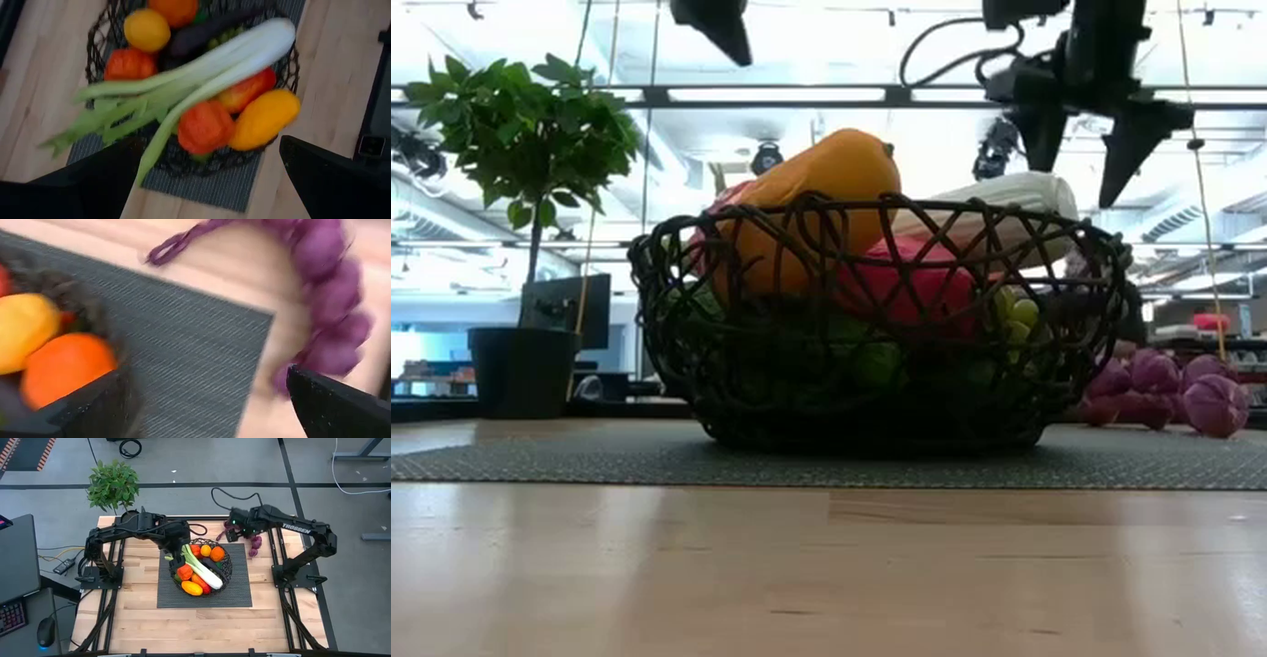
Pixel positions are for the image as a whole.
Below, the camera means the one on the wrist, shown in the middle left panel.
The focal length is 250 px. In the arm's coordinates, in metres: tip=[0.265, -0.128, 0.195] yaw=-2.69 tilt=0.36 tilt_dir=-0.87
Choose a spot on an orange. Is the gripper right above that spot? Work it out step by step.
Orange: pixel (67, 368)
Spot straight below the gripper: (214, 344)
Offset right in the image ≈ -0.107 m
Offset up in the image ≈ -0.010 m
Image right, in the arm's axes = (cos(yaw), sin(yaw)) = (cos(-2.69), sin(-2.69)) = (-0.900, -0.436)
Image up, in the arm's axes = (-sin(yaw), cos(yaw)) = (0.436, -0.900)
Move = offset right × image right + offset up × image up = -0.107 × (-0.900, -0.436) + (-0.010) × (0.436, -0.900) = (0.092, 0.056) m
New position = tip + move = (0.265, -0.128) + (0.092, 0.056) = (0.357, -0.072) m
Distance to move = √(0.092² + 0.056²) = 0.108 m
Lined up (within 0.02 m)? 0.108 ≥ 0.02, so no
